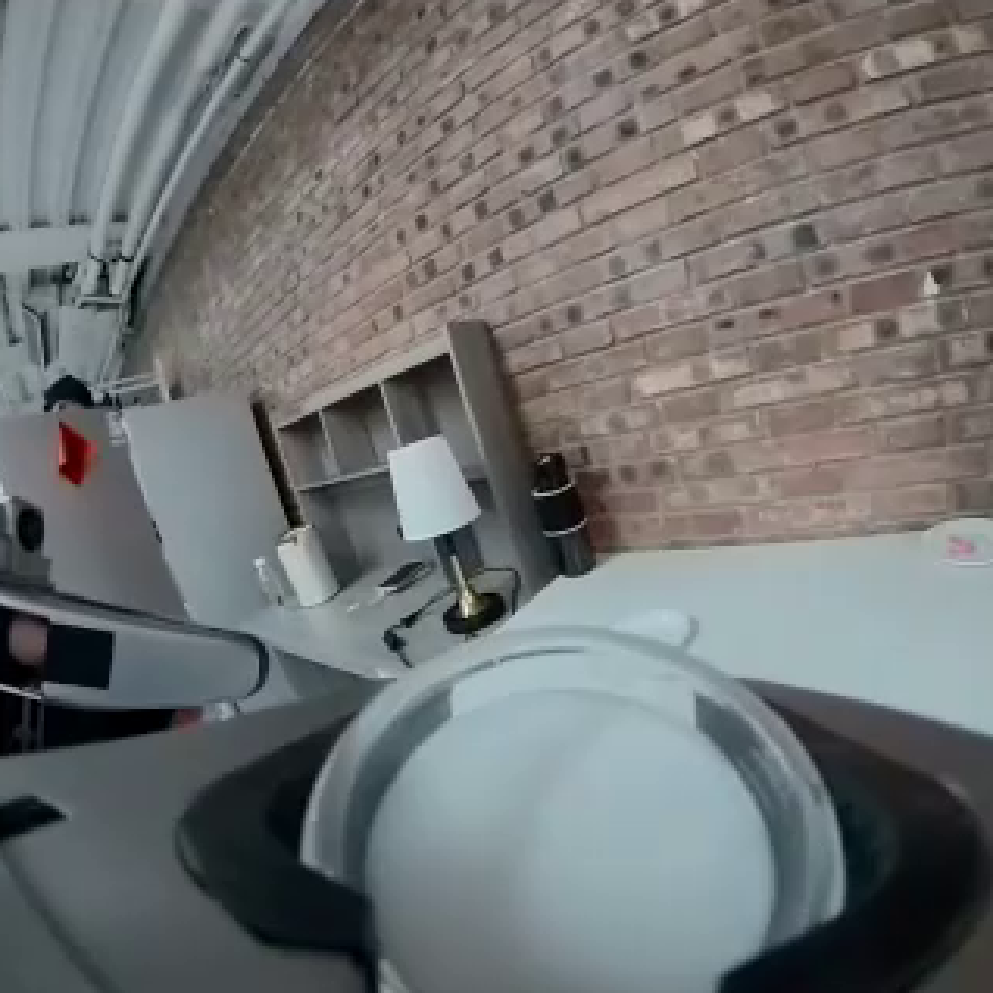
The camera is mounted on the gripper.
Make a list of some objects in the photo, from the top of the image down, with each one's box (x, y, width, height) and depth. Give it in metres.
1. gray wooden shelf: [275, 322, 278, 278], 1.263 m
2. white table lamp: [387, 437, 119, 197], 0.848 m
3. black bottle: [534, 453, 62, 125], 0.937 m

